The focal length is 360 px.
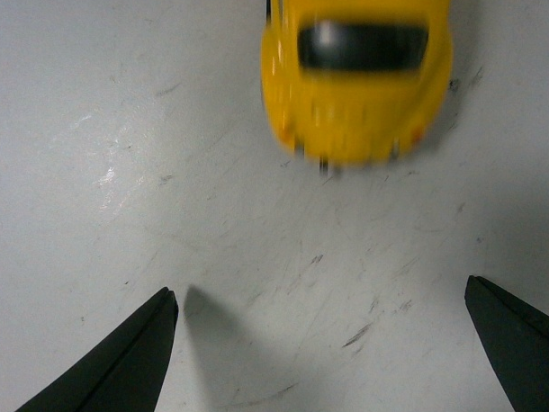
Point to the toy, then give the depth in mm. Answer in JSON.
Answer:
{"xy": [357, 70], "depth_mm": 74}

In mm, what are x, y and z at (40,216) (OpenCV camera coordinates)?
(-70, 3, 107)

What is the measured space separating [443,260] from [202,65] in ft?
0.30

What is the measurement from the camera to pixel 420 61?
0.08 meters

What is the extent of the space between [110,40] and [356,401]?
131 mm

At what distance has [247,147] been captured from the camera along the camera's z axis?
104mm

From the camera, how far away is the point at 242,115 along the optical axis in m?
0.10

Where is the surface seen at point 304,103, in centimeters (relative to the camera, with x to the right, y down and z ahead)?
(0.7, -2.3, 8.0)

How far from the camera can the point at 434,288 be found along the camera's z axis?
0.11 meters

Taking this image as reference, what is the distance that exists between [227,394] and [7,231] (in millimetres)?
83

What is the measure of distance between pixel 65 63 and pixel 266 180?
6.6 centimetres

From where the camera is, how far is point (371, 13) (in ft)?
0.23

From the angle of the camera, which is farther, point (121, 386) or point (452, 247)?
point (452, 247)

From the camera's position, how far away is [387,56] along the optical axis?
0.241 ft

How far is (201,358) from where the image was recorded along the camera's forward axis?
10.9 centimetres

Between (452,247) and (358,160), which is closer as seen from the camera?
(358,160)

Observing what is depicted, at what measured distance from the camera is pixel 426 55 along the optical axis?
0.252 feet
